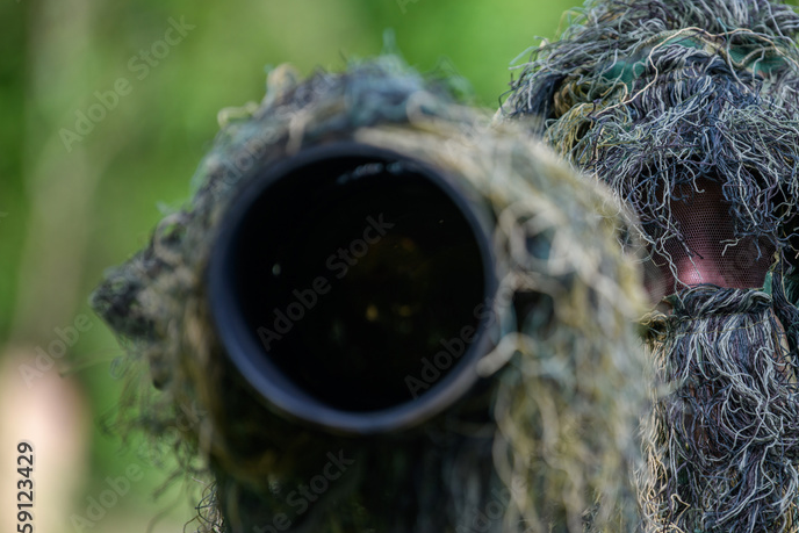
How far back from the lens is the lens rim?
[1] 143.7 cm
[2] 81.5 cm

2

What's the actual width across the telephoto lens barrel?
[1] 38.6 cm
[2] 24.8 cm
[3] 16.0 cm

3

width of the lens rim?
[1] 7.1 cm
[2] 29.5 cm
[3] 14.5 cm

3

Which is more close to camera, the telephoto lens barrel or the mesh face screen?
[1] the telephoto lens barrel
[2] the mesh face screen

1

